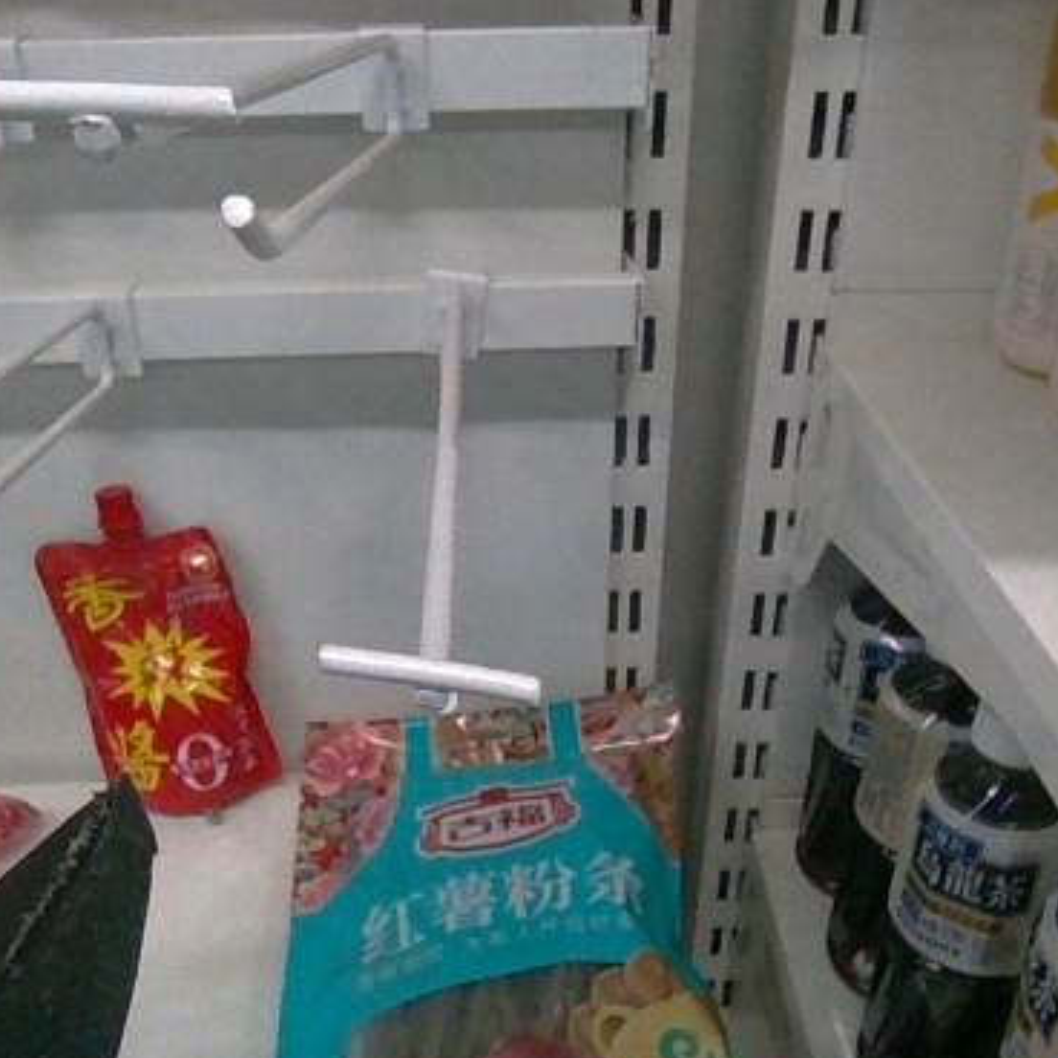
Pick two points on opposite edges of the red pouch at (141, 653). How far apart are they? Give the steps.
Actual size ≈ 8.6 cm
Endpoints: (80, 674), (244, 620)
Size in pixels = √((244 - 80)² + (674 - 620)²) = 173 px
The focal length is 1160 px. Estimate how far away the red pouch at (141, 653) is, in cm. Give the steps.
Distance = focal length · actual size / size in pixels = 1160 · 8.6 / 173 = 57.7 cm
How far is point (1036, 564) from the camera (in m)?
0.350
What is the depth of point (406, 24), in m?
0.448
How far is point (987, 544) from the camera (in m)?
0.360
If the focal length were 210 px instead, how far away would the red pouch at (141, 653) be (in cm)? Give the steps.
Distance = focal length · actual size / size in pixels = 210 · 8.6 / 173 = 10.4 cm
